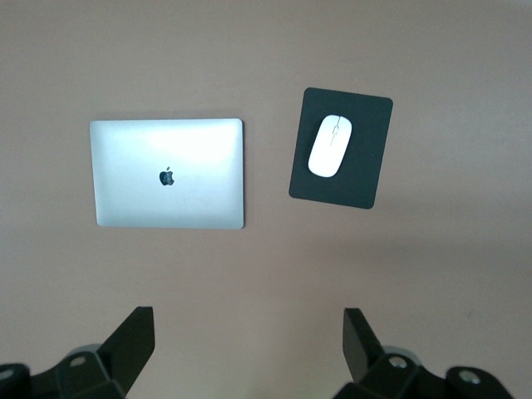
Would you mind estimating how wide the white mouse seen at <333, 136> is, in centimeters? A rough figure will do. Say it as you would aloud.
six centimetres
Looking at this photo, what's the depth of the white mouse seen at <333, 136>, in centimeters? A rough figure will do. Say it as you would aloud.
fifty-eight centimetres
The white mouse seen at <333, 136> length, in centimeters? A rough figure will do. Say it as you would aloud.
eleven centimetres
